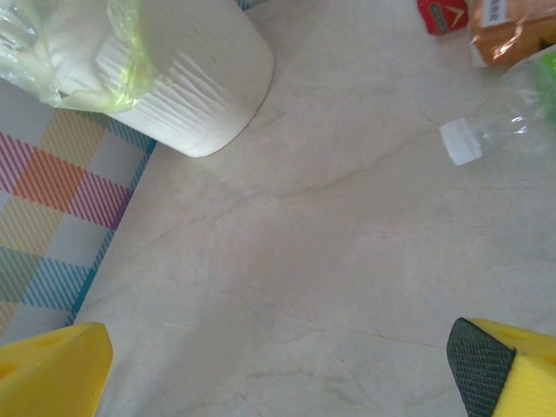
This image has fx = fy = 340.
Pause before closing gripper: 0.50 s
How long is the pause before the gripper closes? 0.50 s
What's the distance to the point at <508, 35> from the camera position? About 9.3 inches.
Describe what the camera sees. A pale, marble-patterned surface fills most of the view, with a bin lined with a plastic bag at the upper left beside a colourful checked cloth. A clear plastic bottle and some shiny wrappers lie at the upper right. Yellow gripper fingers reach in from the lower corners.
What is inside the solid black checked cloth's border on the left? The cloth isn't black; it's multicoloured.
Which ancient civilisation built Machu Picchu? The Inca
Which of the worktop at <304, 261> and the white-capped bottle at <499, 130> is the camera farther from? The worktop.
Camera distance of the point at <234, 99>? About 17.7 inches.
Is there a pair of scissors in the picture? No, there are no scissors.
